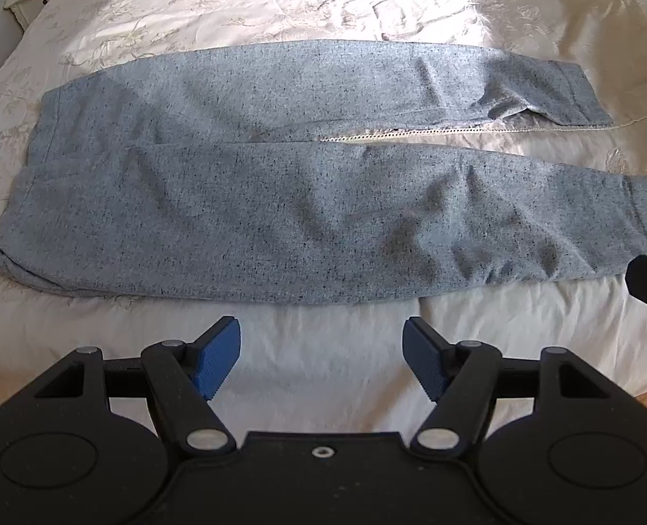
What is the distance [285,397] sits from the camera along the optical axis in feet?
1.09

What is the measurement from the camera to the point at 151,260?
380 mm

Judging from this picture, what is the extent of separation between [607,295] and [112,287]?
531 millimetres

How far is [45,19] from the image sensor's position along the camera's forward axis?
72.5cm

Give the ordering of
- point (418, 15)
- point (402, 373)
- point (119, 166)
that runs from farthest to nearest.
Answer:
point (418, 15), point (119, 166), point (402, 373)

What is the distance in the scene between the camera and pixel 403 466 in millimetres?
57

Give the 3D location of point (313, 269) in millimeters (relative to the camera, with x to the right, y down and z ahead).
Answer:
(-9, 6, 372)

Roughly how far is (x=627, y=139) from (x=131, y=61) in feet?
2.63

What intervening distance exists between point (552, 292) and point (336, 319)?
22.4 centimetres

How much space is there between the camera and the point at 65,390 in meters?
0.08

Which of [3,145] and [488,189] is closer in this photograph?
[488,189]

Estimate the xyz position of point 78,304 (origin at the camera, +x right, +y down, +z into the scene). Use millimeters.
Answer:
(-266, 50, 364)

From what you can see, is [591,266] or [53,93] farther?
[53,93]

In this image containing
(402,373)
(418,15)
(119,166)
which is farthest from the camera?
(418,15)

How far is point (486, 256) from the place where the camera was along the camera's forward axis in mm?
359

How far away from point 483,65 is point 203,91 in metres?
0.42

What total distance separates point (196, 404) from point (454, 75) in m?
0.57

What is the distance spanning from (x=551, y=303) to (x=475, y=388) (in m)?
0.34

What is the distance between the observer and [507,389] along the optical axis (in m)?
0.09

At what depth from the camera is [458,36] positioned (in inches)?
21.14

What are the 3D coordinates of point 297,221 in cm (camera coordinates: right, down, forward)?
(-2.6, -4.2, 39.5)

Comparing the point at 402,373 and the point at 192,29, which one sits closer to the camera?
the point at 402,373

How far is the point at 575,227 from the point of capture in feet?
1.24
